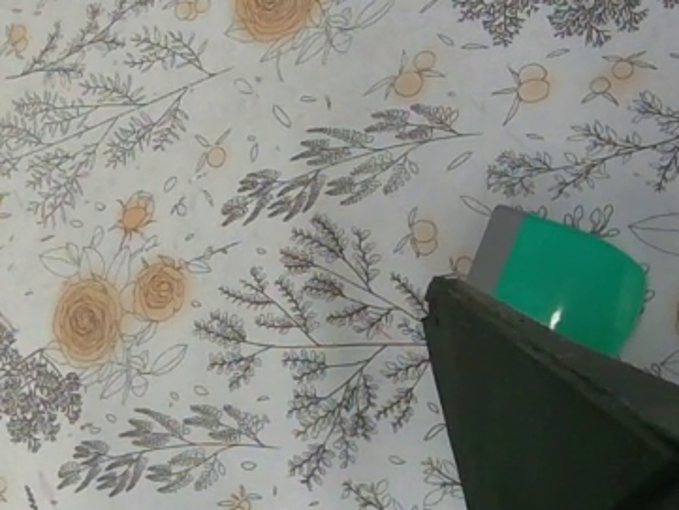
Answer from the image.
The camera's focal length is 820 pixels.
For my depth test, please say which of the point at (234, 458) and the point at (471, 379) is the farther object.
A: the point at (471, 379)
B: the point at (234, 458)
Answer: B: the point at (234, 458)
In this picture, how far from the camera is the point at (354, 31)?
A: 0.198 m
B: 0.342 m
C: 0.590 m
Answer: B: 0.342 m
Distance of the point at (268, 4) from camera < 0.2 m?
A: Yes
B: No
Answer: B: No
